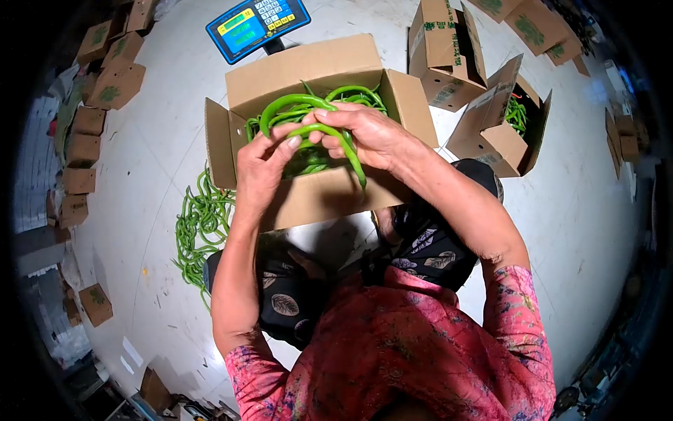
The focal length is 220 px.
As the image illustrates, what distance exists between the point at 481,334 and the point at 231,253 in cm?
34.2

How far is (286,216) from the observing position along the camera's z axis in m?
0.428

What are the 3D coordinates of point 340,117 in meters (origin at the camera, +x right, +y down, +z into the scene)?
(-0.003, -0.111, 0.235)

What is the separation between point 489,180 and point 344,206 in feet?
0.882

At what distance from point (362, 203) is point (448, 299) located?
0.275 metres

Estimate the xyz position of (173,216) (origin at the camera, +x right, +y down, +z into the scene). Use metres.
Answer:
(-0.740, 0.019, 0.729)

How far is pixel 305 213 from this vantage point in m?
0.426

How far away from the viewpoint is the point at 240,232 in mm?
259

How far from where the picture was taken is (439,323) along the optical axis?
0.901ft

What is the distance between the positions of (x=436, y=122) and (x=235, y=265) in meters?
0.794

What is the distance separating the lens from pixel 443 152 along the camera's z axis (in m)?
0.710

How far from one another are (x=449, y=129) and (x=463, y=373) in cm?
77.3

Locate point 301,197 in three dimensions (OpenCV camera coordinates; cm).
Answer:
(-7.9, -2.9, 41.1)

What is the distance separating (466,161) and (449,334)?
0.269 meters

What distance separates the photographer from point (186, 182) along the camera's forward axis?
2.359 ft

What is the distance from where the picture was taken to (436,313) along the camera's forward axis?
294 mm

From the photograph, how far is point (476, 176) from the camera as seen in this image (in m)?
0.286

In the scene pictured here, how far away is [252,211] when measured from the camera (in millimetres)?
259
